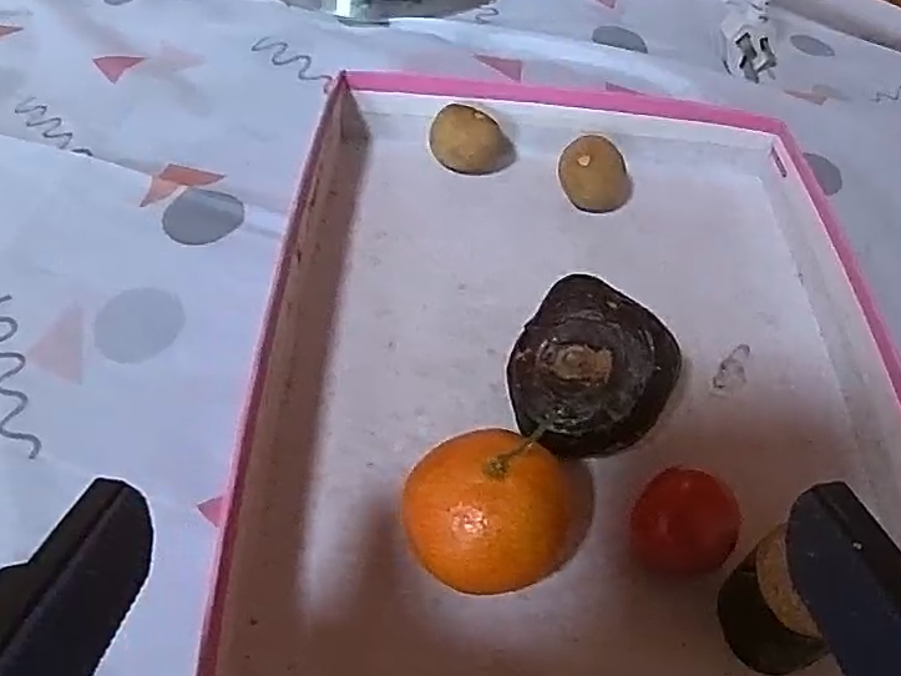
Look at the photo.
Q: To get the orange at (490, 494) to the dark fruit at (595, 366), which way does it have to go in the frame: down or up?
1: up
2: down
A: 1
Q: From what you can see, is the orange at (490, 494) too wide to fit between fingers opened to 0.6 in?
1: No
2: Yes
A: 2
